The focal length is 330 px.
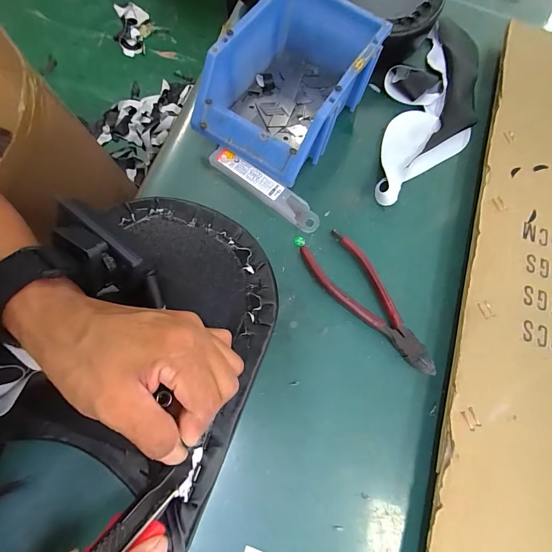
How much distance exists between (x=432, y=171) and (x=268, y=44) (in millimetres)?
227

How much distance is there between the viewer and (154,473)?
0.684ft

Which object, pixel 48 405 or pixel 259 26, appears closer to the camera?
pixel 48 405

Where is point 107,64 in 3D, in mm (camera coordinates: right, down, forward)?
(-642, -807, 1249)

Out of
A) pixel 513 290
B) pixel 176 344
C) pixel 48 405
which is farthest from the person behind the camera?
pixel 513 290

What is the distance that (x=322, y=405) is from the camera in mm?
283

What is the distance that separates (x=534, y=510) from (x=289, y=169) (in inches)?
13.41

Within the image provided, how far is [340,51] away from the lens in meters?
0.36

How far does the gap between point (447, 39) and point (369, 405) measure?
1.496ft

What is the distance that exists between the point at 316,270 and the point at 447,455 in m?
0.18

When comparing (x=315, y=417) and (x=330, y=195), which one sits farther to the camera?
(x=330, y=195)

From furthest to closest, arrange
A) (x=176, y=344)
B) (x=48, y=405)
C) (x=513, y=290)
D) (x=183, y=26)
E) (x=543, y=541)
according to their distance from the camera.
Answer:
(x=183, y=26)
(x=513, y=290)
(x=543, y=541)
(x=48, y=405)
(x=176, y=344)

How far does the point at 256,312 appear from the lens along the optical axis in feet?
0.81

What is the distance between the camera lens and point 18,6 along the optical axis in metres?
1.35

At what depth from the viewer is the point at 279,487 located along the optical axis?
0.26 meters

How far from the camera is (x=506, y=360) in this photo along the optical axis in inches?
11.23

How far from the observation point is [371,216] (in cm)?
34.3

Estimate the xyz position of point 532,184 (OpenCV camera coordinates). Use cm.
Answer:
(27.2, -9.7, 34.7)

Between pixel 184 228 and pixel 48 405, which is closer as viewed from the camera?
pixel 48 405

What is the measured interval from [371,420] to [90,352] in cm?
22.8

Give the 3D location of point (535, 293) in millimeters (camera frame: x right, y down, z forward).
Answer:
(244, 16, 308)

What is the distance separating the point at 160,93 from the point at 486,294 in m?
1.30

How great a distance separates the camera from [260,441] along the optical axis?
0.873 ft
